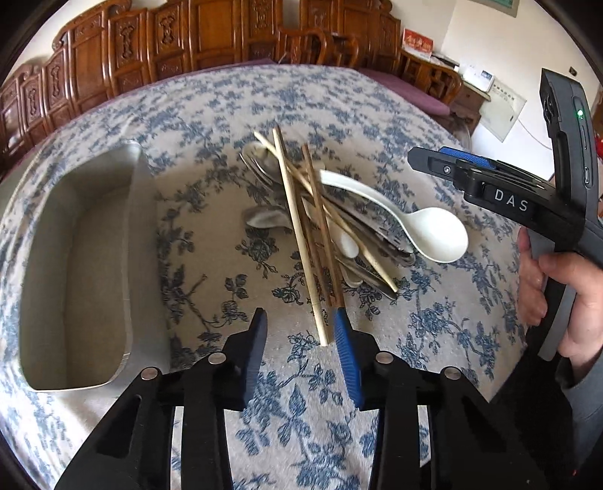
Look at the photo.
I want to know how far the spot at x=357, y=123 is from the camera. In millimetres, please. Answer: Its depth is about 310 millimetres.
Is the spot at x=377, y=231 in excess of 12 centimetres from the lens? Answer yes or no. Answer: Yes
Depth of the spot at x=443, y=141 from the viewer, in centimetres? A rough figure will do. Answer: 34 centimetres.
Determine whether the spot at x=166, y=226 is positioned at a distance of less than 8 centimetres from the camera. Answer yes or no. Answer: No
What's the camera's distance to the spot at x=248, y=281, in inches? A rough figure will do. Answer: About 6 inches.
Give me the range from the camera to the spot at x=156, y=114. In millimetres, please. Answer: Close to 292 millimetres.
